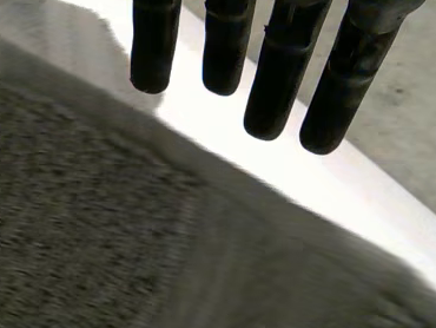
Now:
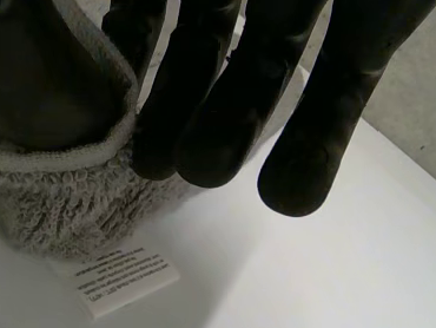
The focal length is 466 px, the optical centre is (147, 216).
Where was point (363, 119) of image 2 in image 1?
[424, 207]
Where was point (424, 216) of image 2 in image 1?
out of view
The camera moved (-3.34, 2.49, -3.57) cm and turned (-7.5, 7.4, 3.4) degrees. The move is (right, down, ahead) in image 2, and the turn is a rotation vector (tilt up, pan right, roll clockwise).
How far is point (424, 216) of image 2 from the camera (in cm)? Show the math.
Same point in image 1: out of view, so can't triangulate
Depth ≈ 41.0 cm
